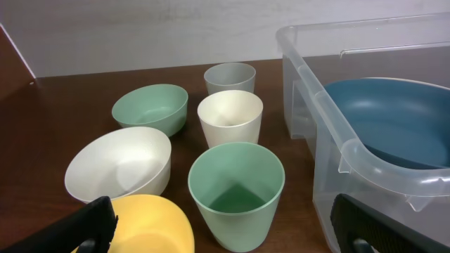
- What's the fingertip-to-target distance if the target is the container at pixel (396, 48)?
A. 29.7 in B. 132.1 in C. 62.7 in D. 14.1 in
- D. 14.1 in
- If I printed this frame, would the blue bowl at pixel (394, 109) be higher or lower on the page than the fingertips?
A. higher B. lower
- A. higher
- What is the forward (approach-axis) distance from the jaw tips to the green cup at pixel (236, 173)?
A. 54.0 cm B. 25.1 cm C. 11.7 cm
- C. 11.7 cm
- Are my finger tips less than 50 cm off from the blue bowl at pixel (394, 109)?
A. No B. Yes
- B. Yes
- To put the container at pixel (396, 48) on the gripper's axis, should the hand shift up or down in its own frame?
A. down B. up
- B. up
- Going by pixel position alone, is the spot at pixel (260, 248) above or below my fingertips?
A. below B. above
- A. below
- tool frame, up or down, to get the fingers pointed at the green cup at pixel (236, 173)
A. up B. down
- B. down
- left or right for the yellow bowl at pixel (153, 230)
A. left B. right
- A. left
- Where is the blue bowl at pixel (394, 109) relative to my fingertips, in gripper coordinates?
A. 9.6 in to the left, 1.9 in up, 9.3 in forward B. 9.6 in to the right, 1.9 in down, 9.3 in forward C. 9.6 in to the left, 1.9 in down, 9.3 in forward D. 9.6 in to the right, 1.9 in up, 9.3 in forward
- B. 9.6 in to the right, 1.9 in down, 9.3 in forward
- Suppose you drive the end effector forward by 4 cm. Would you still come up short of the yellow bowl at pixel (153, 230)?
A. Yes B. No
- A. Yes
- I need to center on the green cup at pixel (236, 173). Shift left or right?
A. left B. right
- B. right
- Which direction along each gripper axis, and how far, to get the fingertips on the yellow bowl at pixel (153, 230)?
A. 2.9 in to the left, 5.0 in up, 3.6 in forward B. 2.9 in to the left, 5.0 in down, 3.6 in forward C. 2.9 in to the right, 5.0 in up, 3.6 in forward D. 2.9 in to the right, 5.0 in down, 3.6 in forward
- B. 2.9 in to the left, 5.0 in down, 3.6 in forward
